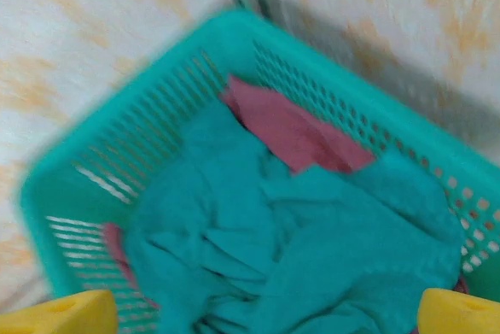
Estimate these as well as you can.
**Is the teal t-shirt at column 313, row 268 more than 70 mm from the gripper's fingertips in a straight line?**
Yep.

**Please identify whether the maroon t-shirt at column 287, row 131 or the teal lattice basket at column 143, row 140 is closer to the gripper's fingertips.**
The maroon t-shirt.

